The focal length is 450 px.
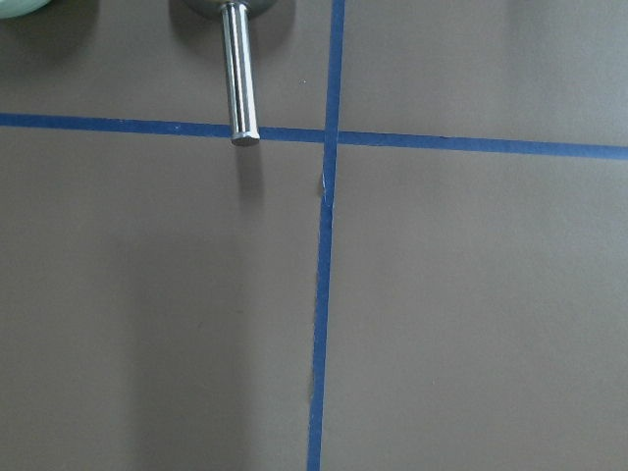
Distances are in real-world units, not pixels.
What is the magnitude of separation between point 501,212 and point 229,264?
21.4 cm

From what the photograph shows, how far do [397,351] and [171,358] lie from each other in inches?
6.82

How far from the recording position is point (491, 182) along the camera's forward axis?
1.153 ft

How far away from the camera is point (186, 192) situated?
34.7 centimetres

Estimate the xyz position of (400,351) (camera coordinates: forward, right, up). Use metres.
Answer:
(0.349, 0.066, -0.091)

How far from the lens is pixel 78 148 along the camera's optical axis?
1.134 feet

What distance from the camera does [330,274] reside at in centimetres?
34.8

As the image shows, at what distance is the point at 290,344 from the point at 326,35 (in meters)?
0.24

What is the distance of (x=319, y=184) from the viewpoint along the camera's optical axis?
0.35 metres

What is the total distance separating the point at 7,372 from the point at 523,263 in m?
0.40

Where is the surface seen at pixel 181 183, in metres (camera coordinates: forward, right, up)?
(0.347, -0.103, 0.038)

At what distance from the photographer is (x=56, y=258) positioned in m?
0.34

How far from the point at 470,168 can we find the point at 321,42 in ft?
0.49

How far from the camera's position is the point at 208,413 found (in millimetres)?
346

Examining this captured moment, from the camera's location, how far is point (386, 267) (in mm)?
349

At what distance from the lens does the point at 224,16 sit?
0.30 m

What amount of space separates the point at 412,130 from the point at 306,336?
0.584ft

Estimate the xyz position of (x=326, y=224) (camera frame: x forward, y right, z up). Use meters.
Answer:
(0.349, 0.009, 0.008)
